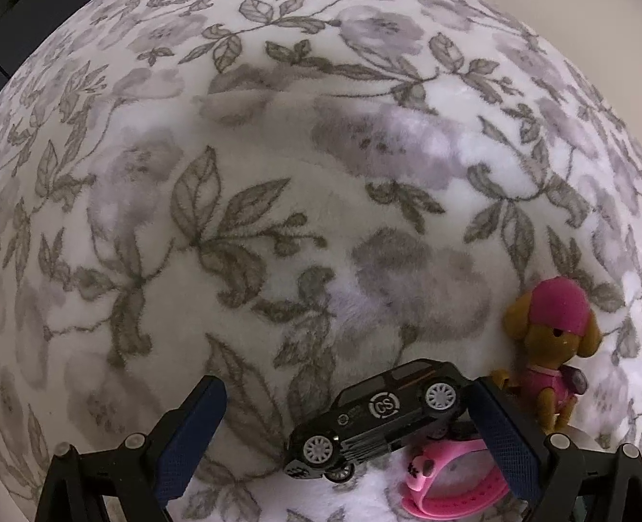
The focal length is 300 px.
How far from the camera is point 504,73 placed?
0.521 feet

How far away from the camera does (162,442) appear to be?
63 millimetres

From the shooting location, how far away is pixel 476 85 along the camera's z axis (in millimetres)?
152

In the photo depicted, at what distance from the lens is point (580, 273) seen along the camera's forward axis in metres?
0.12

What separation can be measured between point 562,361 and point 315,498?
130 millimetres

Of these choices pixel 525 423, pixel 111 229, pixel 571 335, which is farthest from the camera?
pixel 111 229

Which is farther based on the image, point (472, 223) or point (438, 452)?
point (472, 223)

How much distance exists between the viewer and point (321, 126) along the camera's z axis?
13.6cm

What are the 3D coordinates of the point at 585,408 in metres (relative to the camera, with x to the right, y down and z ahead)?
(0.163, 0.086, 0.109)

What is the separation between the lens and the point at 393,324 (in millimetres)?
120

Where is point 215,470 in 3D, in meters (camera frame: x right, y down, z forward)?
(-0.051, 0.092, 0.103)

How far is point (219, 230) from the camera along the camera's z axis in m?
0.13

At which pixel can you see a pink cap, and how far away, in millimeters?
(559, 306), 93 millimeters

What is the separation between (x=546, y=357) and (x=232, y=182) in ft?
0.53

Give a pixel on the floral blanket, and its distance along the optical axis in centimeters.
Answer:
[298, 182], 13.2 centimeters

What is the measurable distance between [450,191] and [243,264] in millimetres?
103

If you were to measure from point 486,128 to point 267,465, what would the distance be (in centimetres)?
21.2

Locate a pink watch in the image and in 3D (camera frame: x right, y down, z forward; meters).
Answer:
[452, 485], at (0.063, 0.108, 0.103)

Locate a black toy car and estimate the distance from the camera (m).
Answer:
[380,417], 0.084 m

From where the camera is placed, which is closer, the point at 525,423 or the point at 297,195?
the point at 525,423

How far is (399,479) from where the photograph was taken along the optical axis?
0.10m
